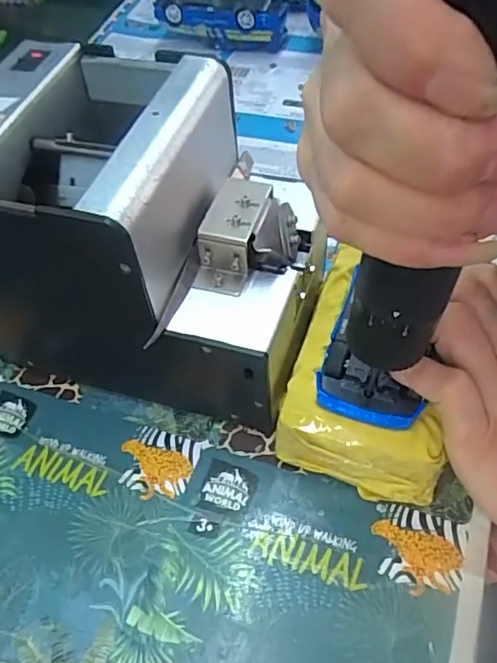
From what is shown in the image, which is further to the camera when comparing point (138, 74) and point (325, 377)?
point (138, 74)

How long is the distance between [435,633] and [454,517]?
0.06 metres

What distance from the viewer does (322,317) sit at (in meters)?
0.32

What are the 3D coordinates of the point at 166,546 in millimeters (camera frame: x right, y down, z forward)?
(-43, 112, 276)

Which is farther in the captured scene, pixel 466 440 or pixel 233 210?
pixel 233 210

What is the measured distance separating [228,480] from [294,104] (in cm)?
36.1

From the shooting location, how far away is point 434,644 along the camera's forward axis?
0.803ft

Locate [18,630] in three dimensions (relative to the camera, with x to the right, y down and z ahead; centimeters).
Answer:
(-11.2, 14.6, 25.5)

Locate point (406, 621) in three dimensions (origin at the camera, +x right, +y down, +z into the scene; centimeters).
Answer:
(7.4, 13.6, 25.1)

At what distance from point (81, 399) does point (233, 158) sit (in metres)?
0.17

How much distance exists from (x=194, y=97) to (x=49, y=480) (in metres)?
0.22

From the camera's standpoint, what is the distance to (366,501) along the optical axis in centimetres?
28.5

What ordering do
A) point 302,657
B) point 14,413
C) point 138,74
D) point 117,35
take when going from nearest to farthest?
point 302,657 → point 138,74 → point 14,413 → point 117,35

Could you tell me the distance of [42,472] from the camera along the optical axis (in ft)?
1.01

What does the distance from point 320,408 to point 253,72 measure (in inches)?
15.76

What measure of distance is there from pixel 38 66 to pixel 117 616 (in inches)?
10.93

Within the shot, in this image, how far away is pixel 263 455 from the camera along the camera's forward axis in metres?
0.31

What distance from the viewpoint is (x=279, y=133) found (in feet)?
1.63

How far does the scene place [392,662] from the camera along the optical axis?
0.24 m

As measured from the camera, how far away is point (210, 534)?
11.03 inches

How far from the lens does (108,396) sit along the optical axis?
0.34 meters

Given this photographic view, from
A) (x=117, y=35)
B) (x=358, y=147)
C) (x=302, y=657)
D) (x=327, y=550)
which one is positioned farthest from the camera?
(x=117, y=35)

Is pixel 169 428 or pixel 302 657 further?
pixel 169 428
